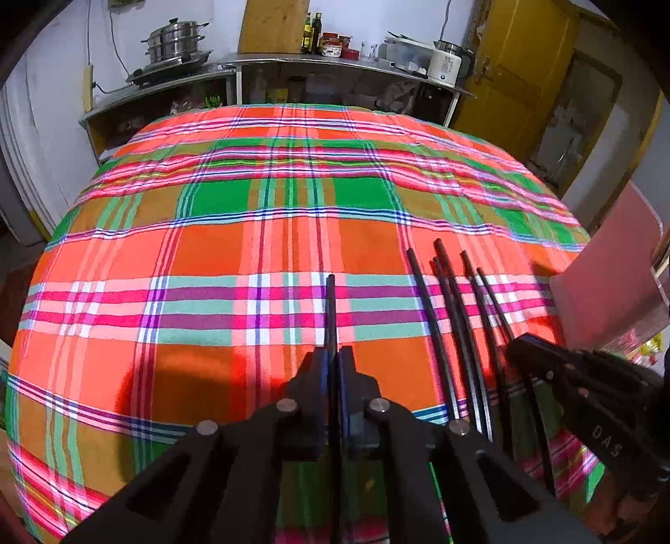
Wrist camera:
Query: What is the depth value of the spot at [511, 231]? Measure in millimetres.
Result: 214mm
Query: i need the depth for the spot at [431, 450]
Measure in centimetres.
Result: 6.3cm
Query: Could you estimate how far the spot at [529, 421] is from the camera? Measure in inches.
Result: 4.5in
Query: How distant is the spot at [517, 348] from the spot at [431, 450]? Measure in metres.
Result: 0.109m
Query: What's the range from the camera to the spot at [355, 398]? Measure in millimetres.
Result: 81mm
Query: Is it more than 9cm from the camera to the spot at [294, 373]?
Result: Yes
